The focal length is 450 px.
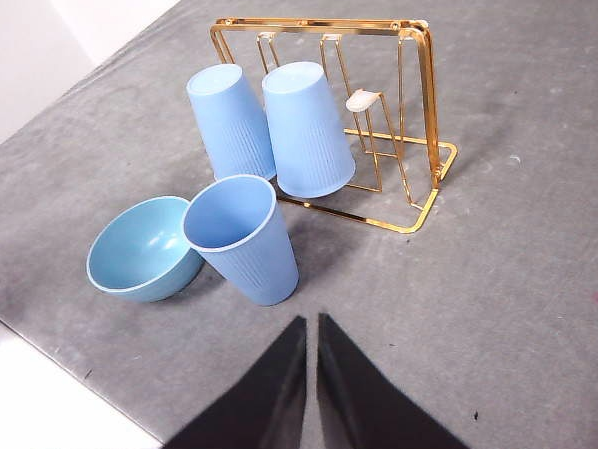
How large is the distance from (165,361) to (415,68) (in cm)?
47.1

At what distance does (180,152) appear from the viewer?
645 mm

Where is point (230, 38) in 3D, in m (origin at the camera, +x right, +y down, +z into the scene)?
(-0.126, -0.344, 0.837)

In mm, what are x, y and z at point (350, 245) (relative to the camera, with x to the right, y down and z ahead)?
(51, 21, 446)

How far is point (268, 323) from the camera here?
41.7 cm

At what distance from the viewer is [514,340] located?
339 mm

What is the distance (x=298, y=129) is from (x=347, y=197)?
11.6 cm

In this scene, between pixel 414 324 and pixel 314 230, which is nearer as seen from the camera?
pixel 414 324

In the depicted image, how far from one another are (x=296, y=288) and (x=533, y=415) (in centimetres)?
21.7

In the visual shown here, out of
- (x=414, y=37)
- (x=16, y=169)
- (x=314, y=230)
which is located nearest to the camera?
(x=414, y=37)

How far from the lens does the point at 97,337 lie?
468mm

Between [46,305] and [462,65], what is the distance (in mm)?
580

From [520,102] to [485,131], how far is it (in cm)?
5.8

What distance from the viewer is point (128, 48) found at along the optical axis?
37.68 inches

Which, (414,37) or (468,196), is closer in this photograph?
(414,37)

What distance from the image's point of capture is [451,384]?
1.091ft

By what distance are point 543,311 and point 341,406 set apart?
32.0 cm

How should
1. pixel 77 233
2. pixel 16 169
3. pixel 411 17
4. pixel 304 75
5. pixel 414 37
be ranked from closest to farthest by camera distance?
pixel 414 37, pixel 304 75, pixel 77 233, pixel 411 17, pixel 16 169

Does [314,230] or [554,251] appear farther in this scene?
[314,230]

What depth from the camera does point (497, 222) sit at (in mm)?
410

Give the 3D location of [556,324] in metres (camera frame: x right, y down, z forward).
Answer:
(0.194, 0.075, 0.337)

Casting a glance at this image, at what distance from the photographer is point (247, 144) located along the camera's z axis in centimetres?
45.3

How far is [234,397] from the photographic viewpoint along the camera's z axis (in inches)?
3.22
